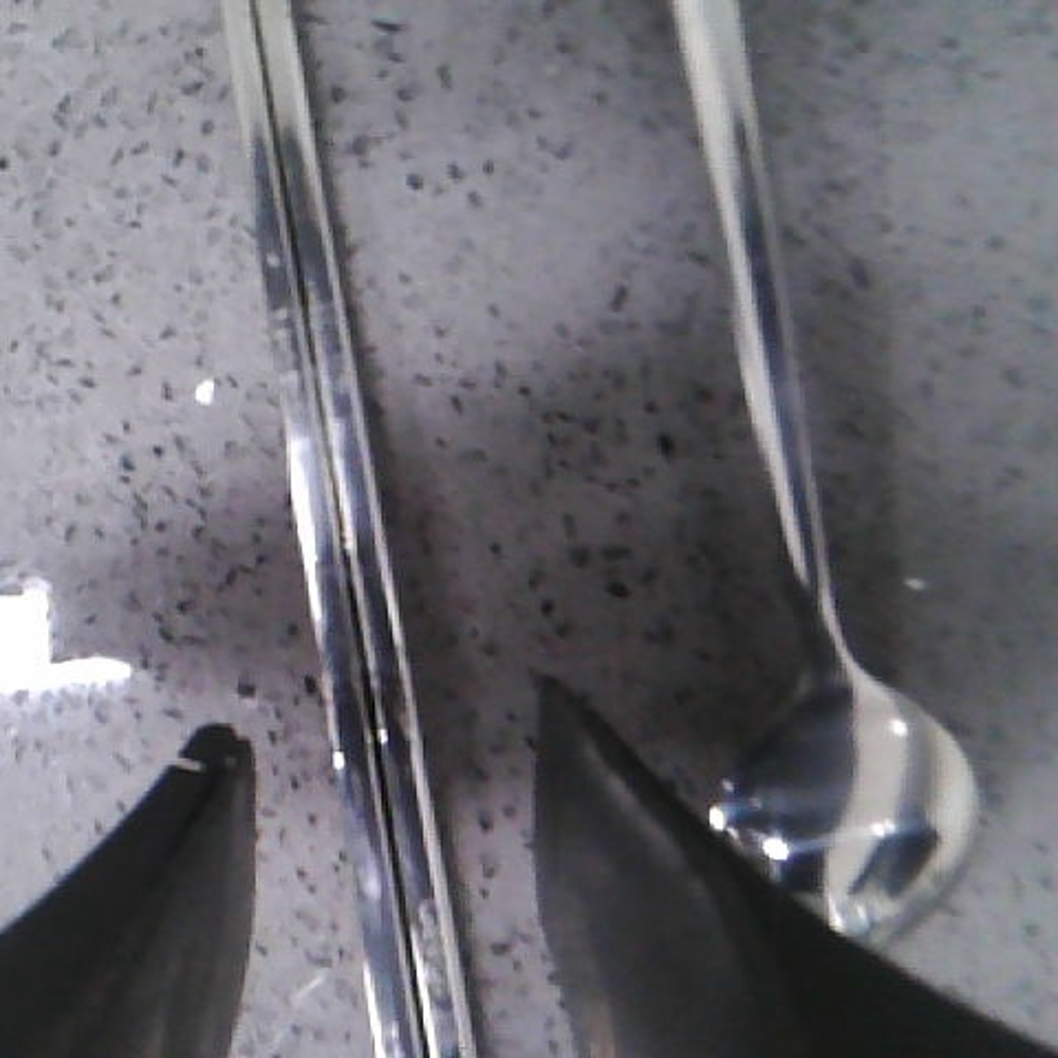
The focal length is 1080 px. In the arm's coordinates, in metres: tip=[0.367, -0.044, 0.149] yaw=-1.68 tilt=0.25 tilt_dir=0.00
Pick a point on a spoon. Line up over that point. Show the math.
Spoon: at (851, 799)
Going straight down, the gripper lands at: (413, 706)
Error right in the picture ≈ 0.060 m
Error up in the picture ≈ -0.015 m
Picture right, in the arm's axes = (cos(yaw), sin(yaw)) = (cos(-1.68), sin(-1.68)) = (-0.109, -0.994)
Picture up, in the arm's axes = (-sin(yaw), cos(yaw)) = (0.994, -0.109)
Move = error right * picture right + error up * picture up = 0.060 * (-0.109, -0.994) + (-0.015) * (0.994, -0.109) = (-0.021, -0.058) m
New position = tip + move = (0.367, -0.044) + (-0.021, -0.058) = (0.346, -0.102) m
Length of the move = sqrt((-0.021)^2 + (-0.058)^2) = 0.062 m
Lined up before the move (within 0.02 m)? 0.062 >= 0.02, so no
